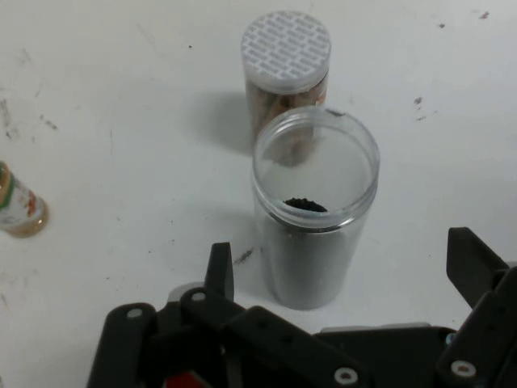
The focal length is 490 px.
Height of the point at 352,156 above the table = 178 millimetres
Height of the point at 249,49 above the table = 117 millimetres
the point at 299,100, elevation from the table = 91 millimetres
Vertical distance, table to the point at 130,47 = 0 millimetres
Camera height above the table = 379 millimetres
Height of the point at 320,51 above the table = 117 millimetres
